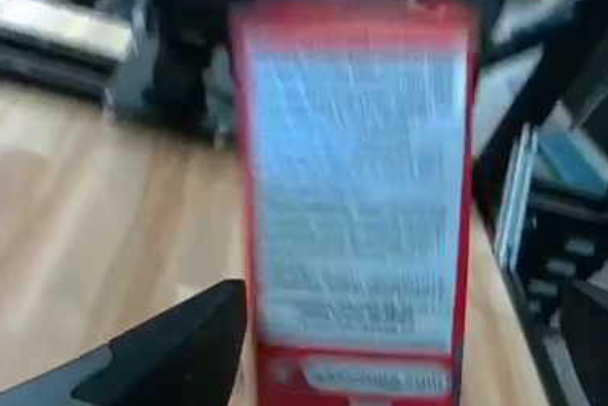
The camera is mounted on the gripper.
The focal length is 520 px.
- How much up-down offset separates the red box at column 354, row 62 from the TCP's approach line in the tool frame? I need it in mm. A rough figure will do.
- Up: 50 mm.
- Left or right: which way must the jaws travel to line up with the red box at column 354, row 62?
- Left.
